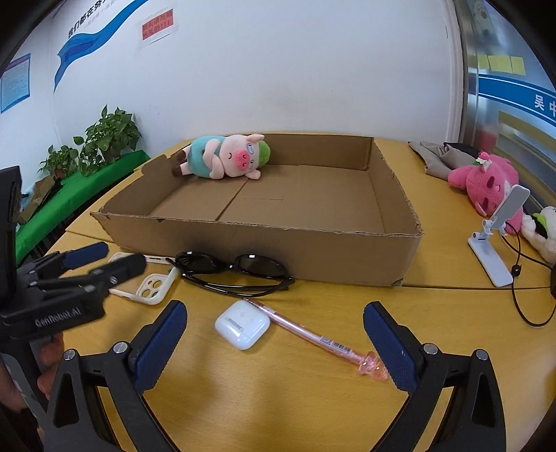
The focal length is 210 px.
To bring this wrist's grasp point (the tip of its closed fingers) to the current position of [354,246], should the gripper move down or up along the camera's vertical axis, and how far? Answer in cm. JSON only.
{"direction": "up", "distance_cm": 3.1}

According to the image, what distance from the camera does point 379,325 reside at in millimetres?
86

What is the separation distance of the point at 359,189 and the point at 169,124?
1046mm

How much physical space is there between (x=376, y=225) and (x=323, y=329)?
181 mm

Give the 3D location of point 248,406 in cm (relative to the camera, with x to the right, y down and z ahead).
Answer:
(-2.1, 13.5, 13.5)

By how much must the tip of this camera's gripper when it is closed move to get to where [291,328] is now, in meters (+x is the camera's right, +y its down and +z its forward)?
(0.015, 0.044, 0.056)

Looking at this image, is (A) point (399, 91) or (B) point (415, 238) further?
(A) point (399, 91)

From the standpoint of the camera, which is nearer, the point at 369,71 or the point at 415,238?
the point at 415,238

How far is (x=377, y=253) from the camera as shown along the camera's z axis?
0.177 metres

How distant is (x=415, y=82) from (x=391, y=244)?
86.8cm

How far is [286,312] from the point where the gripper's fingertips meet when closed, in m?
0.085

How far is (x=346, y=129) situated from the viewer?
0.771 meters

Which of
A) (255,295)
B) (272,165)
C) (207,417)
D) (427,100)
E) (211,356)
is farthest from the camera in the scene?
(427,100)

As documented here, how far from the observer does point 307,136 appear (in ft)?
1.405

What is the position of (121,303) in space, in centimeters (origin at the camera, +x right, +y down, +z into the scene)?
(-19.8, 8.2, 21.8)

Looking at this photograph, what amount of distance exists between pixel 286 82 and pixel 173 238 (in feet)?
2.663

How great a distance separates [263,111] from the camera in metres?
0.803

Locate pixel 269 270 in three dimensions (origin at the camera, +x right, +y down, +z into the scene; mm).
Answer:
(-5, 30, 215)

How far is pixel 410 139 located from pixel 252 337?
95.7 cm

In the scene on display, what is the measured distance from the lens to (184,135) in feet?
3.125

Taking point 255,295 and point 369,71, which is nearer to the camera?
point 255,295

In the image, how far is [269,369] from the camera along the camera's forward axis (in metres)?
0.161

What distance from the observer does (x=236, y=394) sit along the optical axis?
143mm

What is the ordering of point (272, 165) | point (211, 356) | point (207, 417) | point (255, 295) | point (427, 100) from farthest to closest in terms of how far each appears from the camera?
point (427, 100), point (272, 165), point (255, 295), point (211, 356), point (207, 417)

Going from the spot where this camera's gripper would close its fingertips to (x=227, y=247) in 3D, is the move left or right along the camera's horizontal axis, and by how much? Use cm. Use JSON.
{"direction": "left", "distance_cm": 4.8}

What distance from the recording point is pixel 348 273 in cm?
20.5

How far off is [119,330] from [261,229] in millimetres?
208
